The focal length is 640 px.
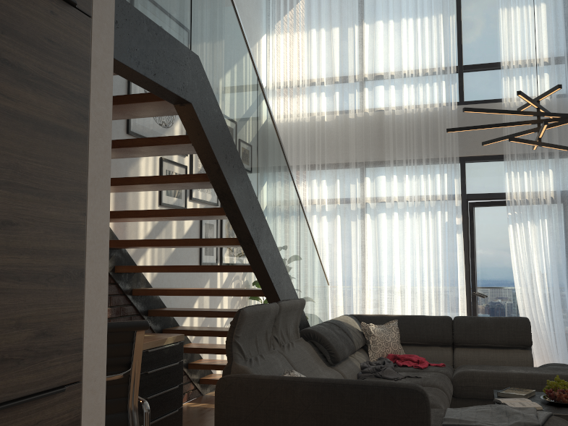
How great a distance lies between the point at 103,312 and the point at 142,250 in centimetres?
304

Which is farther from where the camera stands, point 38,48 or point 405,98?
point 405,98

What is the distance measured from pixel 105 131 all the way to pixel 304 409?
5.57 ft

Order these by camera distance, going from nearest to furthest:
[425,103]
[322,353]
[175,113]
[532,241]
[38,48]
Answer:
[38,48] → [175,113] → [322,353] → [532,241] → [425,103]

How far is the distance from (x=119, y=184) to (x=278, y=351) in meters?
1.40

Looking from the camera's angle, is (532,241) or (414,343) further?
(532,241)

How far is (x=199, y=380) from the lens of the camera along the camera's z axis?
19.7 ft

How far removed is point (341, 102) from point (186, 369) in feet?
12.2

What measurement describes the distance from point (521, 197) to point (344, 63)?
264 centimetres

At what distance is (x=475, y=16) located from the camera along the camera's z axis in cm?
770

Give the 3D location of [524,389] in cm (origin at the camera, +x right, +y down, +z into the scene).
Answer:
(163, 120, 436)

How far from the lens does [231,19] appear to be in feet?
12.6

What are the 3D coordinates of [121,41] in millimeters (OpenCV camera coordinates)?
(-645, -682, 2543)

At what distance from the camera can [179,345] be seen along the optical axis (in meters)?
4.30

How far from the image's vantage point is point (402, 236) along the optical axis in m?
7.40

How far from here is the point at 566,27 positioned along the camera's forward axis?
7.17 m

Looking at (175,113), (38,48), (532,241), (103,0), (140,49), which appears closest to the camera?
(38,48)

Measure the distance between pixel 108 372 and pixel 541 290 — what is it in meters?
5.55

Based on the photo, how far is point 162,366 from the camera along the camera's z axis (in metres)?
4.09

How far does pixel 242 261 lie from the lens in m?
7.18

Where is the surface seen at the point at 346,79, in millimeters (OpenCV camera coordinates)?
(772, -1643, 7863)

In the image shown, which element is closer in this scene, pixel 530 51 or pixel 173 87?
pixel 173 87

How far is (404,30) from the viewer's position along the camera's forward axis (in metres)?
7.67
